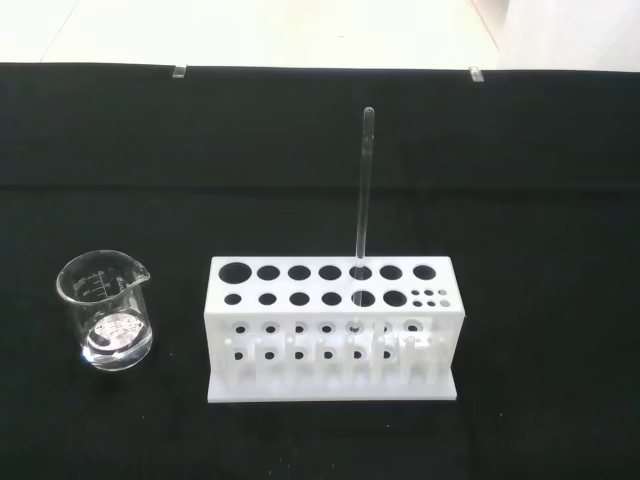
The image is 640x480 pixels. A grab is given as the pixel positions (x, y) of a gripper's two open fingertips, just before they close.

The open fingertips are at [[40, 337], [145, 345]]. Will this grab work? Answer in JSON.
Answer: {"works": false, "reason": "slips"}

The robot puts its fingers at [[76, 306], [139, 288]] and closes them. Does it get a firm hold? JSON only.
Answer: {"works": false, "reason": "too_narrow"}

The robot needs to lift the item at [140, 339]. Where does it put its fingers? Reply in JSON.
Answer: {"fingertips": [[56, 313], [158, 282]]}

